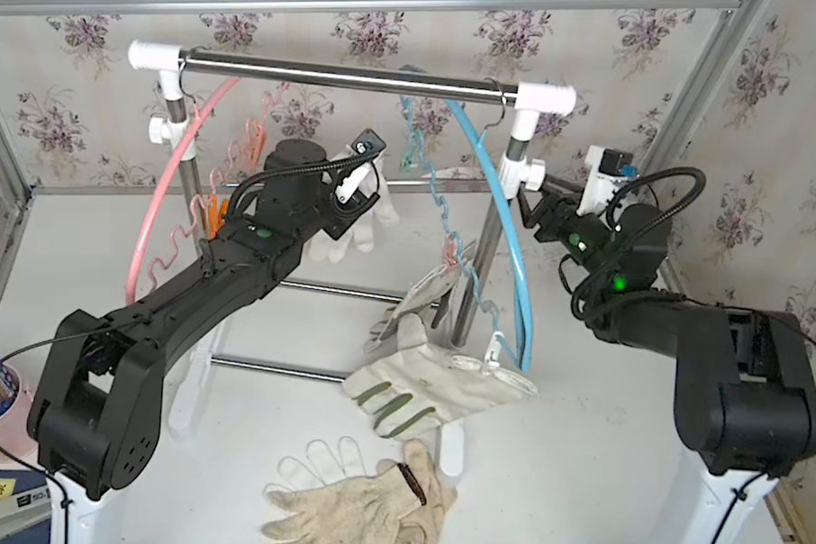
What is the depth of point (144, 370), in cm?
50.8
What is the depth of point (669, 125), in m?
1.168
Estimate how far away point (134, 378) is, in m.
0.509
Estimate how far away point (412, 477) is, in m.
0.864
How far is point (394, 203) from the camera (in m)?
0.974
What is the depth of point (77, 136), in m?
1.190
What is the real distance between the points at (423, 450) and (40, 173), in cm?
86.2
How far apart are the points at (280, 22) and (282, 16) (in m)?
0.014
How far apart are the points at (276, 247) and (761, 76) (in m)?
0.810
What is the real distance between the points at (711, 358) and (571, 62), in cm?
68.2
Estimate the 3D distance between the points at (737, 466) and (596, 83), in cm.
74.7
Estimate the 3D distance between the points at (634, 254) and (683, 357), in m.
0.204
